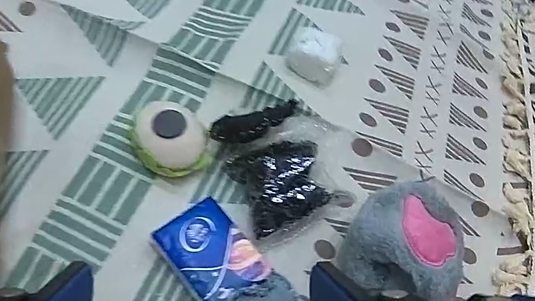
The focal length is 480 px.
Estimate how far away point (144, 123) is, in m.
0.343
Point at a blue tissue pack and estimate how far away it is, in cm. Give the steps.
Position in the image: (206, 248)
Edge pixels: (182, 277), (240, 230)
Apparent span = √((240 - 182)² + (277 - 230)²) = 75 px
Physical span ≈ 5.0 cm
Distance from the camera = focal length × physical span / apparent span = 480 × 5.0 / 75 = 32.0 cm
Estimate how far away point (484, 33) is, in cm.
50.4
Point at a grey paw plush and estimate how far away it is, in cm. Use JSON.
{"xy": [402, 242], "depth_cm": 27.4}
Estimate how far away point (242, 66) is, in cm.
40.1
